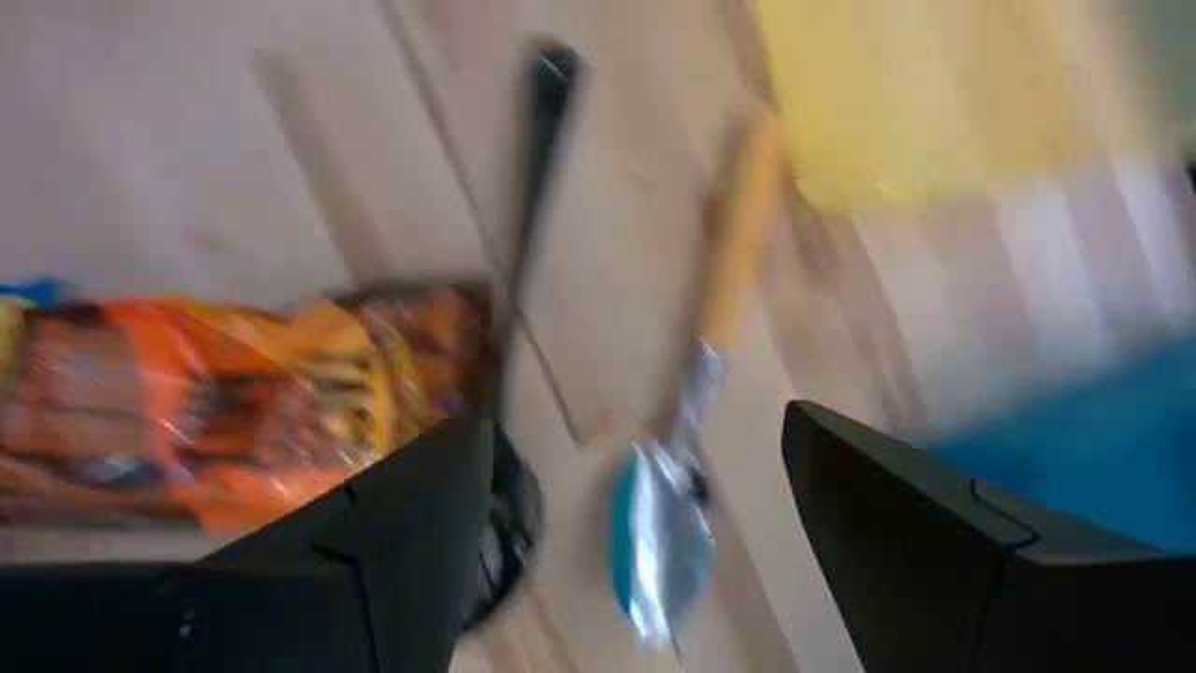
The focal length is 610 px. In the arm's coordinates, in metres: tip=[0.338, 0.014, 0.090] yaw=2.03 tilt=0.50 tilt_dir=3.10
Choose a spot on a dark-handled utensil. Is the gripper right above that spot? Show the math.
Dark-handled utensil: pixel (533, 208)
Where the gripper would land: (549, 410)
Offset right in the image ≈ -0.006 m
Offset up in the image ≈ 0.069 m
Image right, in the arm's axes = (cos(yaw), sin(yaw)) = (cos(2.03), sin(2.03)) = (-0.443, 0.896)
Image up, in the arm's axes = (-sin(yaw), cos(yaw)) = (-0.896, -0.443)
Move = offset right × image right + offset up × image up = -0.006 × (-0.443, 0.896) + 0.069 × (-0.896, -0.443) = (-0.059, -0.036) m
New position = tip + move = (0.338, 0.014) + (-0.059, -0.036) = (0.279, -0.022) m
Distance to move = √((-0.059)² + (-0.036)²) = 0.069 m
Lined up (within 0.02 m)? 0.069 ≥ 0.02, so no
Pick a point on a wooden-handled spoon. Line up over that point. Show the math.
Wooden-handled spoon: pixel (701, 376)
Where the gripper would land: (549, 410)
Offset right in the image ≈ 0.057 m
Offset up in the image ≈ 0.012 m
Image right, in the arm's axes = (cos(yaw), sin(yaw)) = (cos(2.03), sin(2.03)) = (-0.443, 0.896)
Image up, in the arm's axes = (-sin(yaw), cos(yaw)) = (-0.896, -0.443)
Move = offset right × image right + offset up × image up = 0.057 × (-0.443, 0.896) + 0.012 × (-0.896, -0.443) = (-0.036, 0.046) m
New position = tip + move = (0.338, 0.014) + (-0.036, 0.046) = (0.302, 0.060) m
Distance to move = √((-0.036)² + 0.046²) = 0.058 m
Lined up before the move (within 0.02 m)? 0.058 ≥ 0.02, so no
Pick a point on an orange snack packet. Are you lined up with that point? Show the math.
Orange snack packet: pixel (208, 412)
Where the gripper would land: (549, 410)
Offset right in the image ≈ -0.095 m
Offset up in the image ≈ 0.001 m
Image right, in the arm's axes = (cos(yaw), sin(yaw)) = (cos(2.03), sin(2.03)) = (-0.443, 0.896)
Image up, in the arm's axes = (-sin(yaw), cos(yaw)) = (-0.896, -0.443)
Move = offset right × image right + offset up × image up = -0.095 × (-0.443, 0.896) + 0.001 × (-0.896, -0.443) = (0.041, -0.086) m
New position = tip + move = (0.338, 0.014) + (0.041, -0.086) = (0.379, -0.072) m
Distance to move = √(0.041² + (-0.086)²) = 0.095 m
Lined up (within 0.02 m)? 0.095 ≥ 0.02, so no
